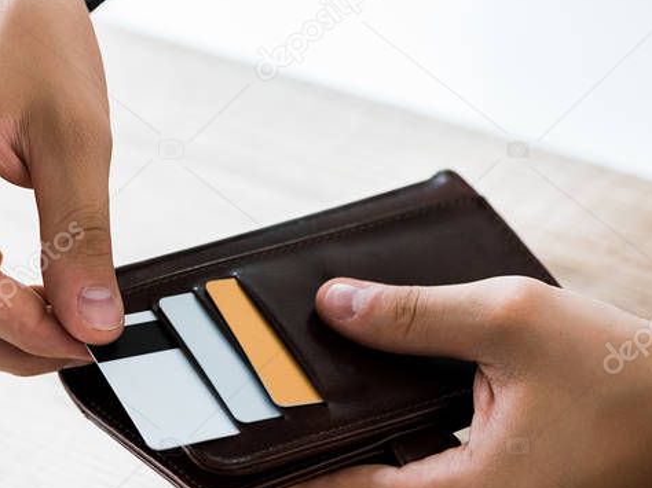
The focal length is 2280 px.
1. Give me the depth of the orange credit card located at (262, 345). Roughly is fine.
96 centimeters.
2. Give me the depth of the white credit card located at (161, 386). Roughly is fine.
94 centimeters.
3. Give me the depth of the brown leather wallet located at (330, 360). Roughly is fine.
95 centimeters.
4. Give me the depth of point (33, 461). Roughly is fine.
101 centimeters.
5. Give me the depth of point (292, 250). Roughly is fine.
100 centimeters.
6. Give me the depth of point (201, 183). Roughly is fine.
117 centimeters.
